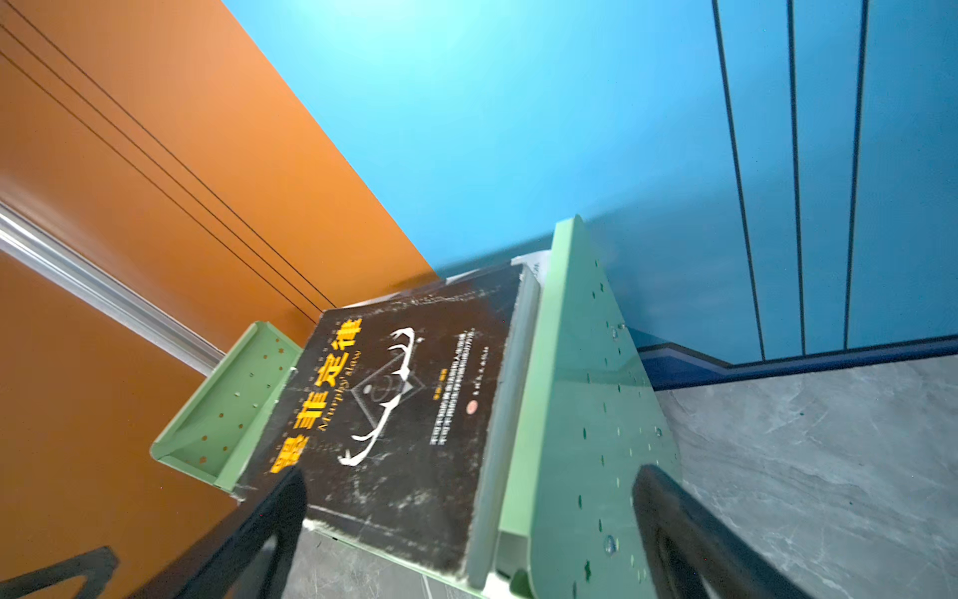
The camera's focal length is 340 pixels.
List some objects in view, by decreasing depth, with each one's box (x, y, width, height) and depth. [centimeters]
black book: [234, 265, 305, 324], 19.0 cm
light green metal shelf: [151, 217, 530, 382], 18.1 cm

